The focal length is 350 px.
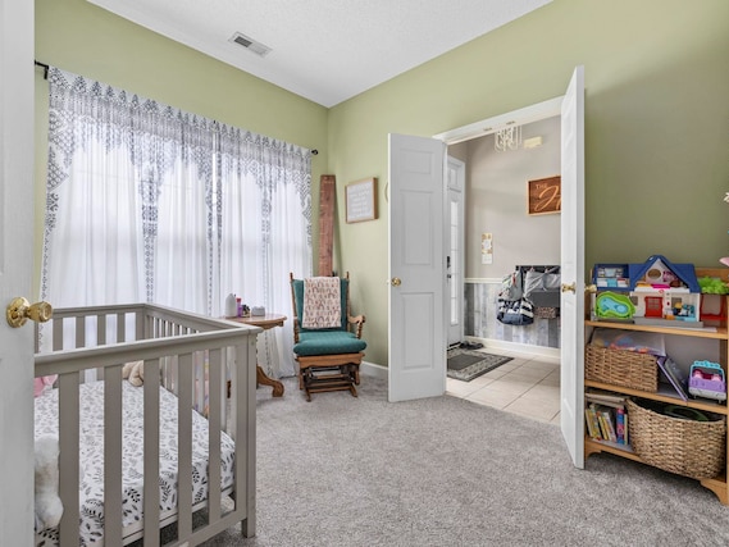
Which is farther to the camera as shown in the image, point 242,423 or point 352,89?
point 352,89

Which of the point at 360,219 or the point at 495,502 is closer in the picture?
the point at 495,502

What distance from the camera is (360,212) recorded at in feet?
11.9

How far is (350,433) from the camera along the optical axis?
2.26 metres

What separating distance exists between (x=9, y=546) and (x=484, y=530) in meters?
1.49

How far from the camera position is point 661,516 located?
1521 mm

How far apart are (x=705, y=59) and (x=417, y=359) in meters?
2.50

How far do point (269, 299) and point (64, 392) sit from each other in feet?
7.83

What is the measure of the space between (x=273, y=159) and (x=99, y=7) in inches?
61.2

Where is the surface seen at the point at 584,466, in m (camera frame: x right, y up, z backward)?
(1.17, -1.03, -1.88)

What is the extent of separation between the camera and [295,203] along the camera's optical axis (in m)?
3.60

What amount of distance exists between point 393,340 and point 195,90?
103 inches

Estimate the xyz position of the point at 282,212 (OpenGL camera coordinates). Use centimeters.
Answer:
(-82, 61, -348)

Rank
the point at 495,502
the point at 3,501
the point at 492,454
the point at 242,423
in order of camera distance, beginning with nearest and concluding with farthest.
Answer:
1. the point at 3,501
2. the point at 242,423
3. the point at 495,502
4. the point at 492,454

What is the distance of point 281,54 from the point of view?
2.97 m

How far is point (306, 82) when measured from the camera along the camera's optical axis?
3.44 m

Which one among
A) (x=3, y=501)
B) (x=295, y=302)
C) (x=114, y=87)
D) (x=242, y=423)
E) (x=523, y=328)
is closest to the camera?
(x=3, y=501)

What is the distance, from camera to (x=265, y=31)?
2.68 m

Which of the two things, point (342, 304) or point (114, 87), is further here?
point (342, 304)

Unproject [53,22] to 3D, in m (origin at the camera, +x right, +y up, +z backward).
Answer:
(-1.97, 1.59, -2.19)

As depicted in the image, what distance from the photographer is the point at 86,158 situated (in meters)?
2.32

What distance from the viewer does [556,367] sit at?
380cm

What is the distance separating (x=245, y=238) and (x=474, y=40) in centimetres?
253
